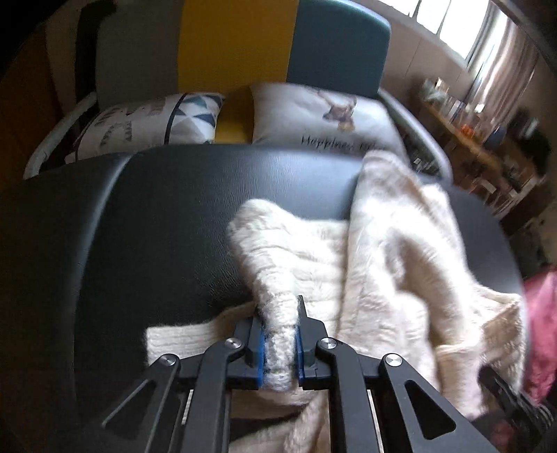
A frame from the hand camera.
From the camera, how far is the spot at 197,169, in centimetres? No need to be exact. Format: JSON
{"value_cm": 24}

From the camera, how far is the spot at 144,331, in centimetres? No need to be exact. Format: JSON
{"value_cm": 15}

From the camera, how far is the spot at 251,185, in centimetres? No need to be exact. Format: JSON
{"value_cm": 24}

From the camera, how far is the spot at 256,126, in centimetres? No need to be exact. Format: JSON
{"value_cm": 53}

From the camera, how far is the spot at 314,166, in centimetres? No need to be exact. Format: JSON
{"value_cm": 28}

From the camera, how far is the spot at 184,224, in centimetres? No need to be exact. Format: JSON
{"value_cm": 20}

